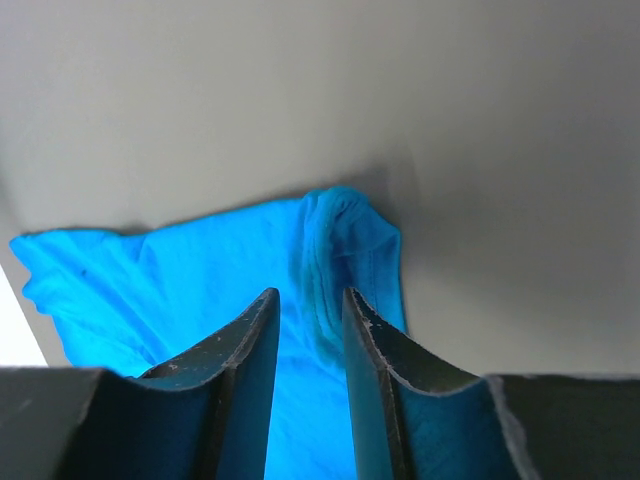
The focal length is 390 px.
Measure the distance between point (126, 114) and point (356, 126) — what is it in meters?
0.18

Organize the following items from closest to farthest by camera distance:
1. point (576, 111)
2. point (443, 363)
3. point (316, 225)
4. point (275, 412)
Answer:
point (443, 363) → point (576, 111) → point (316, 225) → point (275, 412)

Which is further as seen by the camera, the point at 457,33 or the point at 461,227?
the point at 461,227

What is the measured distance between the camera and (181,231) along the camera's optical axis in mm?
254

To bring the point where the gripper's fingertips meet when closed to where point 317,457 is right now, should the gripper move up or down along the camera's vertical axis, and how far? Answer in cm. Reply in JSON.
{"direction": "down", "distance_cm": 11.2}

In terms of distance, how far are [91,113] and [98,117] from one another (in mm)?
11

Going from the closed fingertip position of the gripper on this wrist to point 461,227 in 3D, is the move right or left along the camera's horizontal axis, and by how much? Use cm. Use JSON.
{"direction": "right", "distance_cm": 5.4}

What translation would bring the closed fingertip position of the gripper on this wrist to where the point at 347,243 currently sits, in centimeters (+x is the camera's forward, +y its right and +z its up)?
(1.7, 1.5, 2.0)

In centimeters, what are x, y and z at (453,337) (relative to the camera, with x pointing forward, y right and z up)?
(15.7, 5.4, -3.8)

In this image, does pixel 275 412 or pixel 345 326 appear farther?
pixel 275 412

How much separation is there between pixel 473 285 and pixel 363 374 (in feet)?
0.24

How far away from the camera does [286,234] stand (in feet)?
0.62

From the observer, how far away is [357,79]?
14.6 centimetres

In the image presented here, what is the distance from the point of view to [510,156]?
122 millimetres

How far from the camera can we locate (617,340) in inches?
4.72

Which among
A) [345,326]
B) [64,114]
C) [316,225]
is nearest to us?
[345,326]

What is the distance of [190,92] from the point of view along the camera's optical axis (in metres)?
0.21

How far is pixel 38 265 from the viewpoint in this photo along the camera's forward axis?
52.6cm

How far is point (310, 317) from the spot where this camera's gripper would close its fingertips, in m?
0.04

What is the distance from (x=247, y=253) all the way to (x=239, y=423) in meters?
0.15

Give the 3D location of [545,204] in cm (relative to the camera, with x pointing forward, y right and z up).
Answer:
(12.0, 7.0, 1.2)

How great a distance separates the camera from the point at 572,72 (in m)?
0.10

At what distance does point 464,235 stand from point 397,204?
2.8 centimetres

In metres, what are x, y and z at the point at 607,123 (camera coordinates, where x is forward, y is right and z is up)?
(0.104, 0.077, 0.032)

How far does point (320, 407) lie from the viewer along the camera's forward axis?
219 millimetres

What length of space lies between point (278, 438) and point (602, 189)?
23.2cm

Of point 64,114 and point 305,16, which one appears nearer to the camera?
point 305,16
